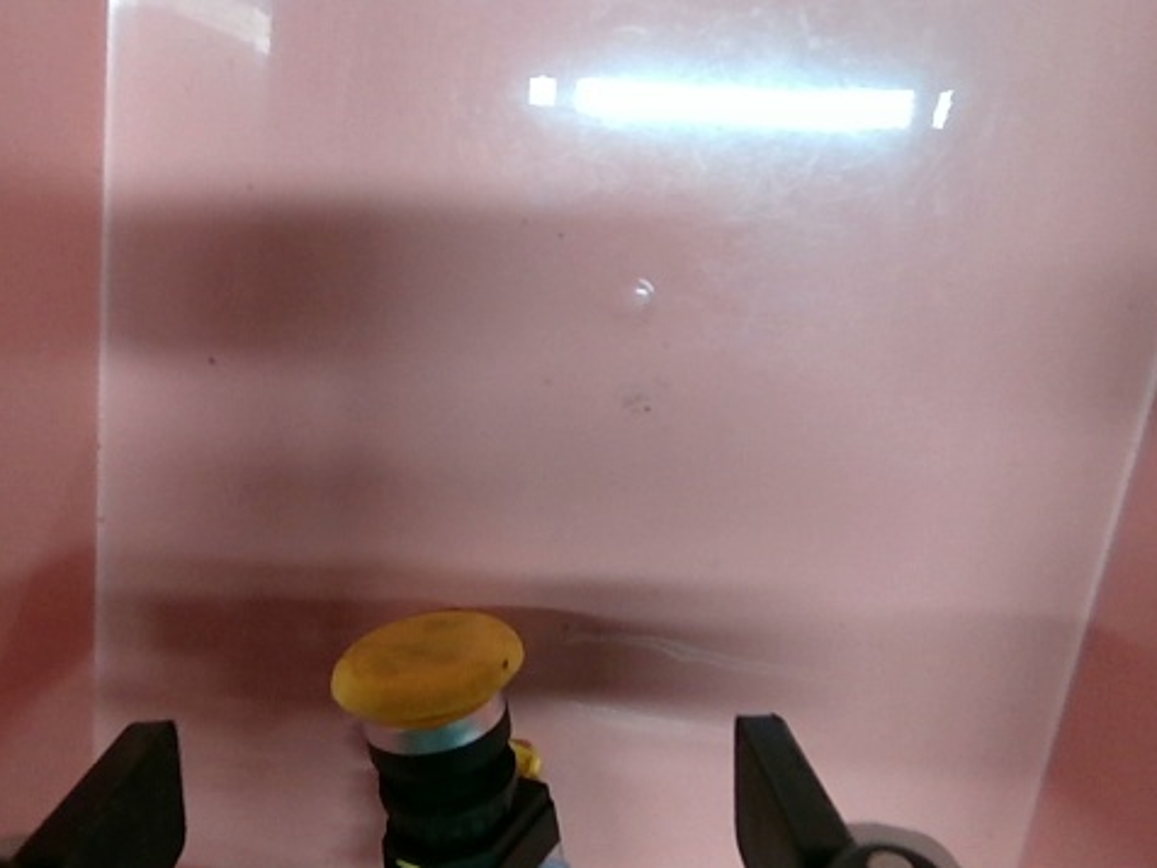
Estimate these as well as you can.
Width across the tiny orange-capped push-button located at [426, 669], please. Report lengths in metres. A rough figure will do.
0.04 m
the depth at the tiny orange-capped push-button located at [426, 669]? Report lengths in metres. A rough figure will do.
0.18 m
